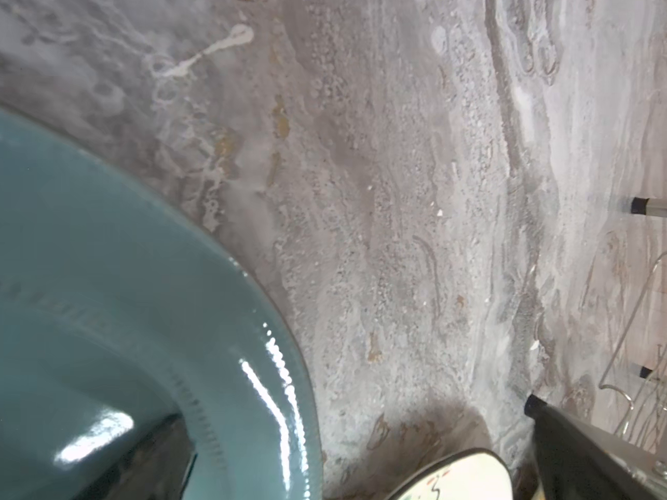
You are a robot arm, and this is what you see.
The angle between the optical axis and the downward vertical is 37°.
